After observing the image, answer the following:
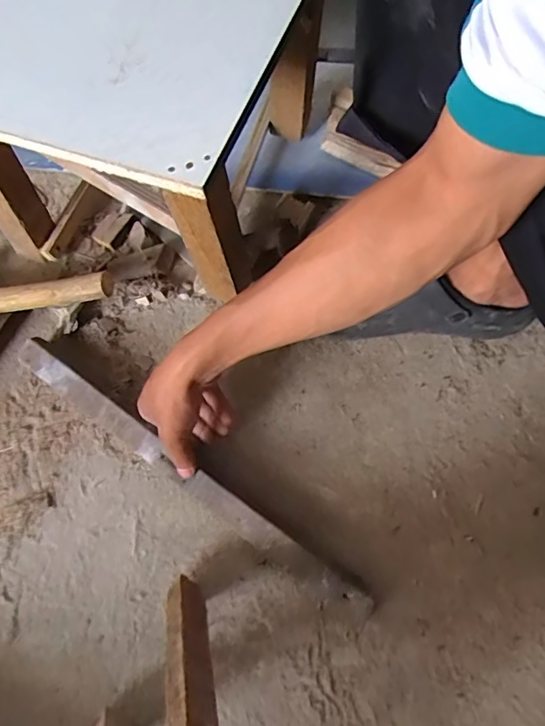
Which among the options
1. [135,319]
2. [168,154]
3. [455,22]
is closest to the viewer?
[455,22]

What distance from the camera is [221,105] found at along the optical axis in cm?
41.3

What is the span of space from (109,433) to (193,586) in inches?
6.97

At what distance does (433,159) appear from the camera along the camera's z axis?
335mm

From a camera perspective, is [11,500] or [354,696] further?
[11,500]

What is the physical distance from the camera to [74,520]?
53.6 centimetres

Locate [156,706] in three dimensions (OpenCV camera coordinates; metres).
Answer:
(-0.103, 0.301, 0.483)

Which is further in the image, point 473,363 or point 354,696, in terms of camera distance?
point 473,363

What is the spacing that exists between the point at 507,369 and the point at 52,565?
507mm

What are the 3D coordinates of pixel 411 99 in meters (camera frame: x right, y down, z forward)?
(0.106, -0.203, 0.400)

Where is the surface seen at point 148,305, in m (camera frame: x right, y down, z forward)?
(-0.142, -0.068, 0.600)

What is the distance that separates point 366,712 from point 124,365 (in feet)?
1.316

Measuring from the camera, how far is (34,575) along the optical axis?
0.521 metres

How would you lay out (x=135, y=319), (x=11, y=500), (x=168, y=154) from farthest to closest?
(x=135, y=319) → (x=11, y=500) → (x=168, y=154)

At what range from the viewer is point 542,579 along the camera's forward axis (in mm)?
508

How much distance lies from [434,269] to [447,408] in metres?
0.233

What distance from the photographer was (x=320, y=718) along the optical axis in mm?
479

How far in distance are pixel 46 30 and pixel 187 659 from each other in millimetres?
542

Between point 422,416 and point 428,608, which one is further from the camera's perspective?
point 422,416

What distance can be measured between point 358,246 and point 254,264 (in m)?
0.227

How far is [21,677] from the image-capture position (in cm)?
49.5

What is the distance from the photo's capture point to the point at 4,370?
58.9cm

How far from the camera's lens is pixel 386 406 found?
567mm
